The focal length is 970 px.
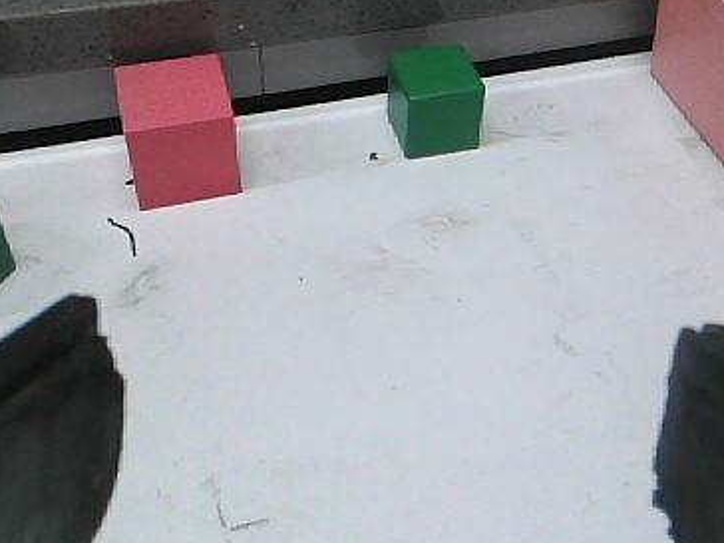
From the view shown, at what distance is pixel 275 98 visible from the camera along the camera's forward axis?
633 millimetres

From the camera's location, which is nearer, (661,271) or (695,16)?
(661,271)

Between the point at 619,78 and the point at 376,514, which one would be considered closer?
the point at 376,514

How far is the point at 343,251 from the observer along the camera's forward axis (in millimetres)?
549

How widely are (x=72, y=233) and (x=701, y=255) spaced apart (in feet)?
1.160

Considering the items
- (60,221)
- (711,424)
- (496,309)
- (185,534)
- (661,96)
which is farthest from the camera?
(661,96)

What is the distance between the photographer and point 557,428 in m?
0.473

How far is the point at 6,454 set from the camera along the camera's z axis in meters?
0.090

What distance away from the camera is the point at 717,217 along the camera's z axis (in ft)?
1.857

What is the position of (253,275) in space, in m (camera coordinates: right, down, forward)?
(-0.059, 0.002, 0.538)

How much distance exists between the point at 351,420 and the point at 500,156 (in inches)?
8.29

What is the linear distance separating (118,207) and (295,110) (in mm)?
132

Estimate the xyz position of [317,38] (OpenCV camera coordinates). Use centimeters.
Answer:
(-2.8, -14.4, 59.7)

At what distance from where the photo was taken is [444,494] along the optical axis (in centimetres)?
45.1

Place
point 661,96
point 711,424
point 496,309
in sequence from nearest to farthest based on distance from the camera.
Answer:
point 711,424
point 496,309
point 661,96

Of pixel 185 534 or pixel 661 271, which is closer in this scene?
pixel 185 534

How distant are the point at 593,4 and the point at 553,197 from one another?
152mm

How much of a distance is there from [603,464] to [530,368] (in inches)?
2.37

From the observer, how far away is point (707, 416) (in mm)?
100

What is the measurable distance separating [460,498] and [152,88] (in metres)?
0.279

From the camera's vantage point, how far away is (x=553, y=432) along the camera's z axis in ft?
1.550

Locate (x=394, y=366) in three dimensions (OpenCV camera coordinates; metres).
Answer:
(0.017, 0.047, 0.497)

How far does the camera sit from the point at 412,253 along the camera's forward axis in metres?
0.550
